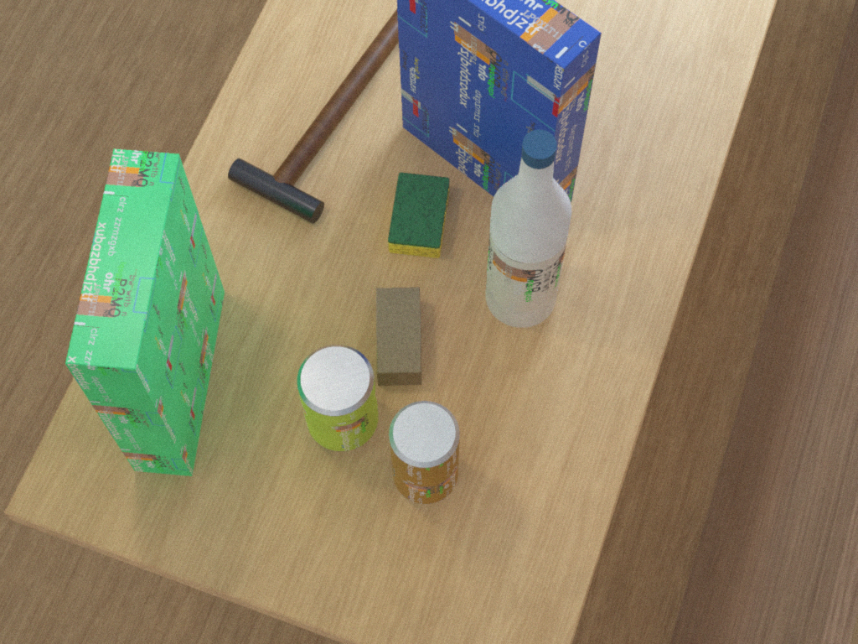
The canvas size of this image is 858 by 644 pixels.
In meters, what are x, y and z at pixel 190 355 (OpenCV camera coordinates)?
(-0.232, 0.033, 1.309)

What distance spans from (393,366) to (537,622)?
0.291m

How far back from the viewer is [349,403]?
4.190 feet

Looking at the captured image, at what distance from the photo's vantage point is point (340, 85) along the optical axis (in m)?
1.536

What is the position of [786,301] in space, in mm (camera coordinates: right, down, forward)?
(547, -31, 2063)

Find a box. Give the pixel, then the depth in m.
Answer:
(148, 314), 1.137 m

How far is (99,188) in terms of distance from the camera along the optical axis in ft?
8.152

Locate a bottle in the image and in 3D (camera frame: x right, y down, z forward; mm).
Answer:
[528, 237], at (92, -78, 1255)

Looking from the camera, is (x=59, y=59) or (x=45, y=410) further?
(x=59, y=59)

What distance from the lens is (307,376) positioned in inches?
50.74

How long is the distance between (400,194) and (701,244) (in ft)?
3.586

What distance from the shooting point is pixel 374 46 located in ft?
5.092

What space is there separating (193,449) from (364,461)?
0.173 meters

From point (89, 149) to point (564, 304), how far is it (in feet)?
4.481

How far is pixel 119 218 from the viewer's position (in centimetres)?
116.8

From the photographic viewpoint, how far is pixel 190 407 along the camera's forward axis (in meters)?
1.328

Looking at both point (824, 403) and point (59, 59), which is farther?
point (59, 59)

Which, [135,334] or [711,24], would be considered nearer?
[135,334]

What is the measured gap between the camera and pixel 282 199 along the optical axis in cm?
147.2
